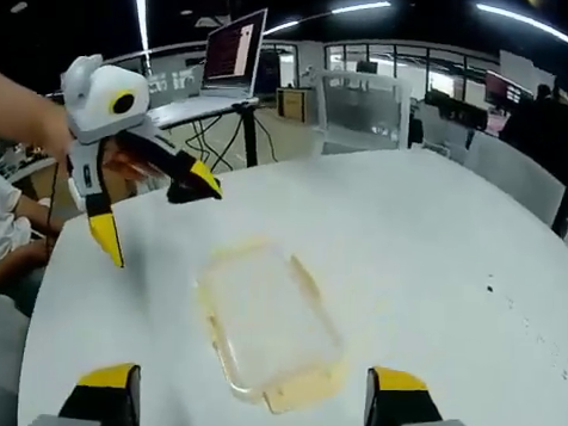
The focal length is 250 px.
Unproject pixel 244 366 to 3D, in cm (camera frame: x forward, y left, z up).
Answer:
(18.0, 3.0, -12.8)

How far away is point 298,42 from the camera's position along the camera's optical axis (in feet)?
15.859

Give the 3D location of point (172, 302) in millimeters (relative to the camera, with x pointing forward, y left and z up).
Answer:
(237, 118, -95)

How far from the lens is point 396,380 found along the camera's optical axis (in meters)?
0.080

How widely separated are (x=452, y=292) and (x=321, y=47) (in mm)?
6181

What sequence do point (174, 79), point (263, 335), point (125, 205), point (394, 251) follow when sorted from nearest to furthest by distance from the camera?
point (263, 335) < point (394, 251) < point (125, 205) < point (174, 79)

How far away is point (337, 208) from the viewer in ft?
1.358

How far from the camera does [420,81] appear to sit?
373.6 centimetres

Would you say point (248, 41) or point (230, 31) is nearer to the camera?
point (248, 41)

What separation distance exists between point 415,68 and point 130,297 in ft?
17.200

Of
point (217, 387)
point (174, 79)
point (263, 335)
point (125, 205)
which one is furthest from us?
point (174, 79)

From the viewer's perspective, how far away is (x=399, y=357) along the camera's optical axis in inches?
7.36

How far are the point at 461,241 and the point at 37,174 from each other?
227.0 cm

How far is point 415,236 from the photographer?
35.0 centimetres

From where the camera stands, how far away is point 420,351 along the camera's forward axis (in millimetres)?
190

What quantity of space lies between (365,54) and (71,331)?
18.781ft

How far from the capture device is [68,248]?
0.308 meters

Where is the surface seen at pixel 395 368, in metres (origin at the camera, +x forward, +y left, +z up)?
(0.177, -0.106, -0.132)

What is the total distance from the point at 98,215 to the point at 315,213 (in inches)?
12.11

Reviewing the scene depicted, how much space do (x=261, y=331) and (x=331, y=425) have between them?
10.9cm

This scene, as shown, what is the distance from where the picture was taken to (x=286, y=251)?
0.316m

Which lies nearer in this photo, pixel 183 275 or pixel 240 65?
pixel 183 275

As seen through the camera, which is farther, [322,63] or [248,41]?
[322,63]
